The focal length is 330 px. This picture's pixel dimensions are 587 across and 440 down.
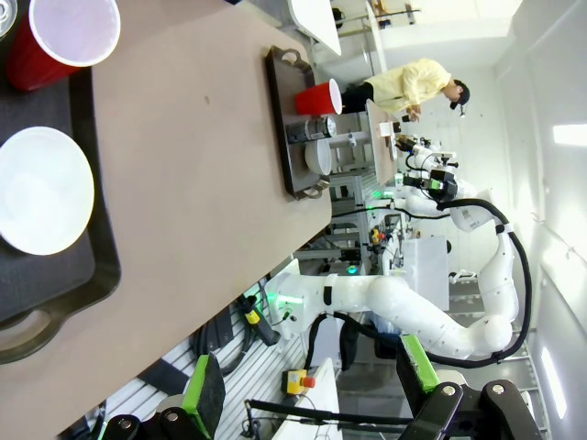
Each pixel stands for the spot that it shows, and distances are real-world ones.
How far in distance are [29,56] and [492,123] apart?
4882 mm

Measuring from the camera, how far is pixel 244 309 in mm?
927

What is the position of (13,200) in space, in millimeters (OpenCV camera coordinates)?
(-264, -26, 245)

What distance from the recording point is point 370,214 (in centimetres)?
271.4

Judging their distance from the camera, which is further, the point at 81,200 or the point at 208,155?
the point at 208,155

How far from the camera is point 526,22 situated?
9.030 feet

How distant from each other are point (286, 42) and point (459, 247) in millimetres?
3687

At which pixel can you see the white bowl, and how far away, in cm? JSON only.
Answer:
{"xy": [41, 202], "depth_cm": 27.4}

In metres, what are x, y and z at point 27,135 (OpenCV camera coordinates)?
(-0.256, -0.091, 0.250)

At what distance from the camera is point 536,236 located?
11.006ft

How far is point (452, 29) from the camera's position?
339.2 cm

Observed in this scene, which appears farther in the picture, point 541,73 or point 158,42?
point 541,73

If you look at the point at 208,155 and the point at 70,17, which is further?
the point at 208,155

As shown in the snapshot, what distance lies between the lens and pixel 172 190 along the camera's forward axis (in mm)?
527

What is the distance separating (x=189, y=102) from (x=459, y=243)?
13.248ft

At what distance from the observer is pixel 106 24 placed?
10.74 inches

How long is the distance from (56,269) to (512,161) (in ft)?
16.321

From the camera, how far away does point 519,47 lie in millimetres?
3088
